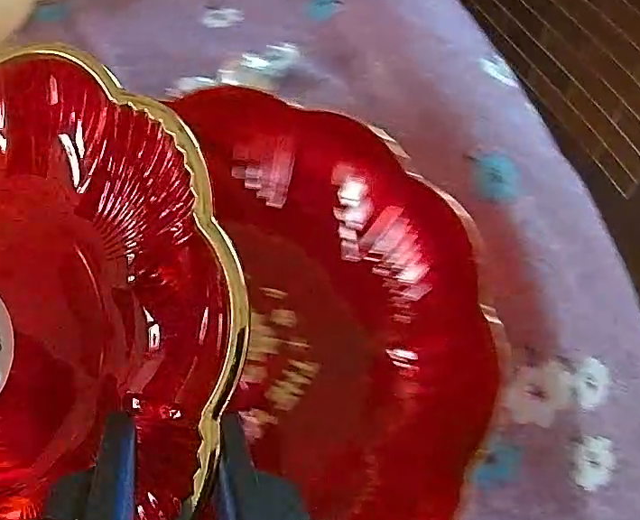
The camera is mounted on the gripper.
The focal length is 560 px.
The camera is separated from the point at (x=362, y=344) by 0.20 metres.
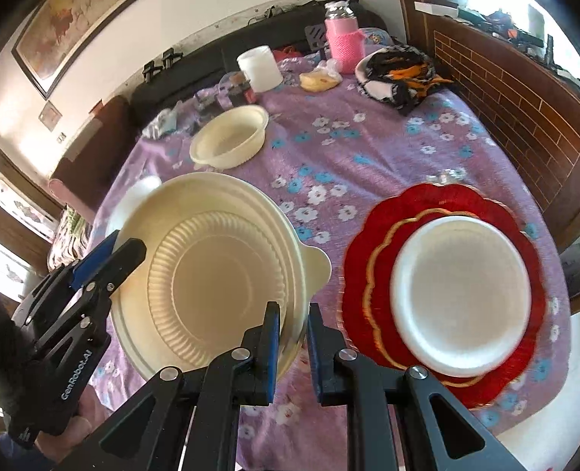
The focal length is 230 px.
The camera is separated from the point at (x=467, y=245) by 0.17 metres.
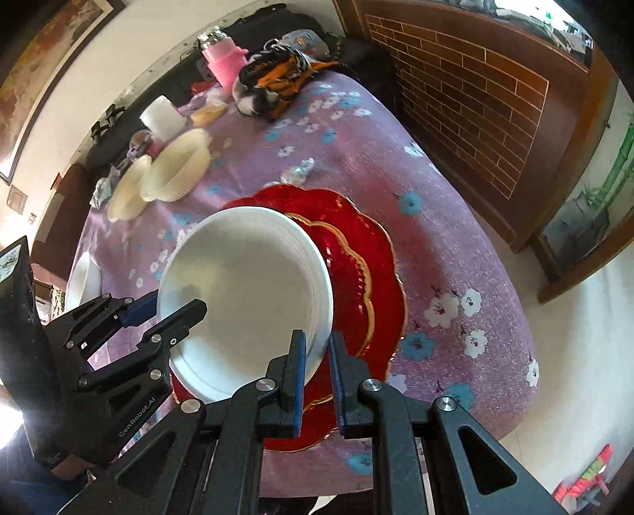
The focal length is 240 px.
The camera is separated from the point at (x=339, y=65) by 0.32 metres.
